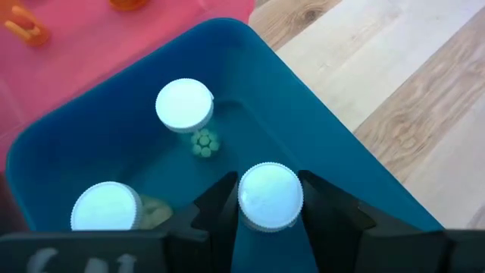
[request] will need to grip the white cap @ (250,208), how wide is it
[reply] 2.3 cm
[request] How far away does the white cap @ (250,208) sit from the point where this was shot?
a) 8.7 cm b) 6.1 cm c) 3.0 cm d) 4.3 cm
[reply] a
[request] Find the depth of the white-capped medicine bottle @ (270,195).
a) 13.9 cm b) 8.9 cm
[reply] b
